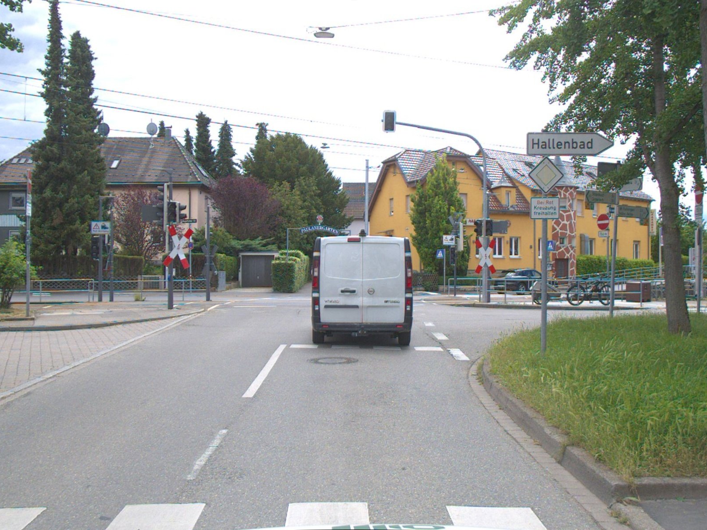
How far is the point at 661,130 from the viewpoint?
11645 millimetres

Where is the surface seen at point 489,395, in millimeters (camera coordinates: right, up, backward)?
(1586, -1457, -8347)

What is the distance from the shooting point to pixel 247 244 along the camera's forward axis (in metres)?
51.0

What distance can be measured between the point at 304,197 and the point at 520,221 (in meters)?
18.7

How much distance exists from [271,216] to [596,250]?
30107 mm

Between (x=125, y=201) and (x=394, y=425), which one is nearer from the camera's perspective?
(x=394, y=425)

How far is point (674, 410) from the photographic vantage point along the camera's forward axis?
5.08 metres

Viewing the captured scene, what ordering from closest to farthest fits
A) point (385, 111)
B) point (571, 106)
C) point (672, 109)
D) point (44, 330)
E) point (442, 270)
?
point (672, 109) → point (571, 106) → point (44, 330) → point (385, 111) → point (442, 270)

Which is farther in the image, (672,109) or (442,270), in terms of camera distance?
(442,270)

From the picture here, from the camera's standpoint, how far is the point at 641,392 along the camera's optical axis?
549cm

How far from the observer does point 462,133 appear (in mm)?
26654

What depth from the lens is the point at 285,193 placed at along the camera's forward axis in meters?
58.7

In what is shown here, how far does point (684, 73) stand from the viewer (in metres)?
9.15

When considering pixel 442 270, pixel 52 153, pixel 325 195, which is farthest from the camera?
pixel 325 195

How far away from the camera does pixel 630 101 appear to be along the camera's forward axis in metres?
13.5

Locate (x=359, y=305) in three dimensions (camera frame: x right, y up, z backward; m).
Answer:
(0.09, -0.67, -12.33)

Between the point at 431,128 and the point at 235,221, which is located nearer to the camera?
the point at 431,128

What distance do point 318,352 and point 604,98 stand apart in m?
7.99

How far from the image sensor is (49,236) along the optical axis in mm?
39509

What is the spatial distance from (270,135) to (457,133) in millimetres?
43099

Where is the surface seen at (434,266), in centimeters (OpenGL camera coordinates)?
(591, -10, -5216)

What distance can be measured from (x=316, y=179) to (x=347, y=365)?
54295 millimetres

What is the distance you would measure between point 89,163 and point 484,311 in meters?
27.4
